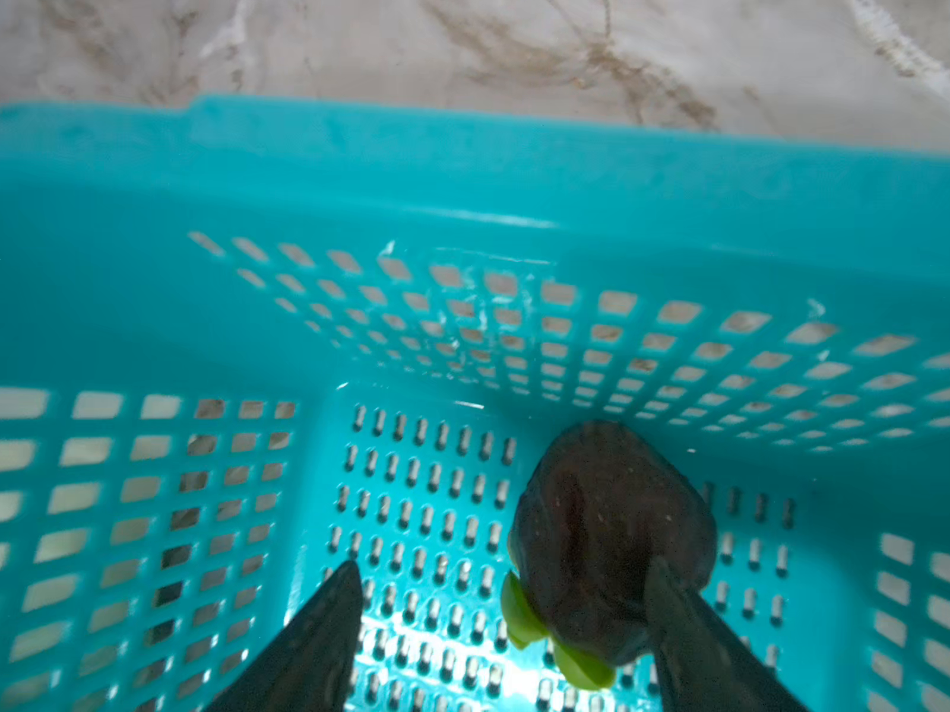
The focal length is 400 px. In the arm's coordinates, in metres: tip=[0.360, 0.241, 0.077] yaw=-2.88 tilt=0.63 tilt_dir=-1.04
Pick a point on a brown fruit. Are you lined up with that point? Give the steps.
Brown fruit: at (609, 536)
Where the gripper would land if lowered vertically: (515, 544)
Error right in the picture ≈ 0.027 m
Error up in the picture ≈ 0.006 m
Picture right, in the arm's axes = (cos(yaw), sin(yaw)) = (cos(-2.88), sin(-2.88)) = (-0.966, -0.259)
Picture up, in the arm's axes = (-sin(yaw), cos(yaw)) = (0.259, -0.966)
Move = error right * picture right + error up * picture up = 0.027 * (-0.966, -0.259) + 0.006 * (0.259, -0.966) = (-0.025, -0.013) m
Target = tip + move = (0.360, 0.241) + (-0.025, -0.013) = (0.335, 0.228) m
Length of the move = sqrt((-0.025)^2 + (-0.013)^2) = 0.028 m
Lined up (within 0.02 m)? 0.028 >= 0.02, so no
